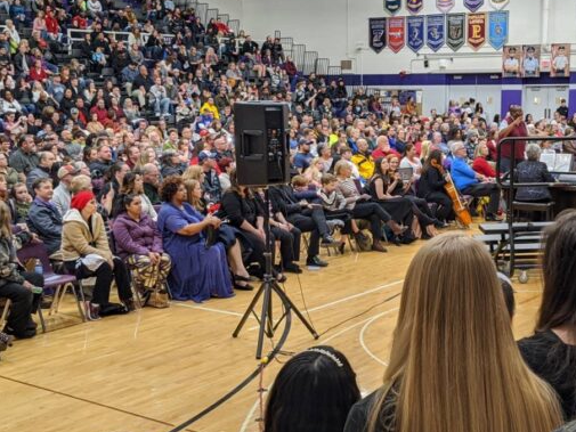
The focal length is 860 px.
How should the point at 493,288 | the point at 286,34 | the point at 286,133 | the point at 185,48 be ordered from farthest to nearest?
1. the point at 286,34
2. the point at 185,48
3. the point at 286,133
4. the point at 493,288

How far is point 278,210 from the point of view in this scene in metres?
9.59

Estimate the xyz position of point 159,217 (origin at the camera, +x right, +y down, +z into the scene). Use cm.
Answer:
(-122, 2, 833)

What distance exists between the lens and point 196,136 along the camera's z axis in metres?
16.4

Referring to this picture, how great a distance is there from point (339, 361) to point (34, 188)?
7.92 m

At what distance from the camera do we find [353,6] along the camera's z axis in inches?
1014

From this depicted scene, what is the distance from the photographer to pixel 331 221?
1043 cm

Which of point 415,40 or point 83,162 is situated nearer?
point 83,162

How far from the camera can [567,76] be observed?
2169cm

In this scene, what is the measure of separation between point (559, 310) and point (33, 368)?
15.8ft

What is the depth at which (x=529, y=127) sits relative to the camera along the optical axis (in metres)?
17.1

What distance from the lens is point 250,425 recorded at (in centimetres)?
491

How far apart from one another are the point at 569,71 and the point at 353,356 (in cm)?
1744

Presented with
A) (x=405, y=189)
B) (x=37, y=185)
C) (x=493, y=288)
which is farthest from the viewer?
(x=405, y=189)

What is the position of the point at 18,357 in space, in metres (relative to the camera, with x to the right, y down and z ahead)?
(-1.98, 1.05, 6.48)

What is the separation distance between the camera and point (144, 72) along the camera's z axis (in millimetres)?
20206

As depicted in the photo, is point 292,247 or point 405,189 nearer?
point 292,247

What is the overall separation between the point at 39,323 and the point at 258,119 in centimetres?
278

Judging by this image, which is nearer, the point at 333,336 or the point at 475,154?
the point at 333,336

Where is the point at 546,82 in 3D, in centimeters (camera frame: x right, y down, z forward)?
(678, -350, 2208)

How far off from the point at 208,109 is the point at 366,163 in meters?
7.25

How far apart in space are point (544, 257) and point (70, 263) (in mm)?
5967

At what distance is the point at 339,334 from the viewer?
6.82m
